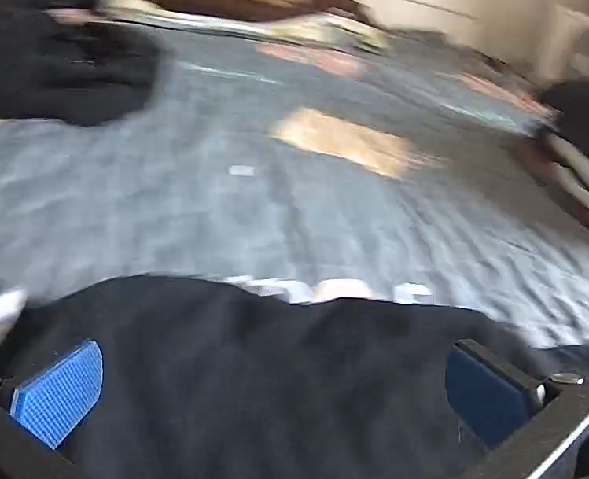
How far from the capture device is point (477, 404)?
131 millimetres

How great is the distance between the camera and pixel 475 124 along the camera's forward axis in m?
1.126

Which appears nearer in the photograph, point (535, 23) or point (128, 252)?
point (128, 252)

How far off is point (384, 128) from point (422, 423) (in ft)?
2.221

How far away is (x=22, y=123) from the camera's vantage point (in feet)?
2.246

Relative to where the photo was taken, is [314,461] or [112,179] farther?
[112,179]

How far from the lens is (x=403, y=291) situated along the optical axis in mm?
557

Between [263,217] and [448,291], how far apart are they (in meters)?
0.207

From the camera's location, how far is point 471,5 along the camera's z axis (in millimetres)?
1874

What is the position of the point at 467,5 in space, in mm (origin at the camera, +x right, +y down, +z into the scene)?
(608, -802, 1874)

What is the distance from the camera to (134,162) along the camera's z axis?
0.662m

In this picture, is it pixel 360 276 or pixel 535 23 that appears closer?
pixel 360 276

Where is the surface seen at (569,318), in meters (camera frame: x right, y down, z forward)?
(0.287, 0.085, 0.566)

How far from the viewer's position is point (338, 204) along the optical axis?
2.267 ft

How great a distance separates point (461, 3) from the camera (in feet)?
6.119

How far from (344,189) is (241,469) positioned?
1.505 ft

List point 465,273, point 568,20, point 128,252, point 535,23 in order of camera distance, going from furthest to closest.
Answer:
point 535,23, point 568,20, point 465,273, point 128,252

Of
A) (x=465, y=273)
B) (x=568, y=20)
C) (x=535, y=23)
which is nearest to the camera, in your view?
(x=465, y=273)

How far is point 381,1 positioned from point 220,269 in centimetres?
156.0

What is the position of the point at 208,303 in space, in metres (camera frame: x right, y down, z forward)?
(-0.063, 0.048, 0.434)

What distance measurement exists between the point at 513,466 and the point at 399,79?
132.2 cm

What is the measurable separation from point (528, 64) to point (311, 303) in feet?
6.160

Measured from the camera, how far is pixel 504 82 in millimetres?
1629
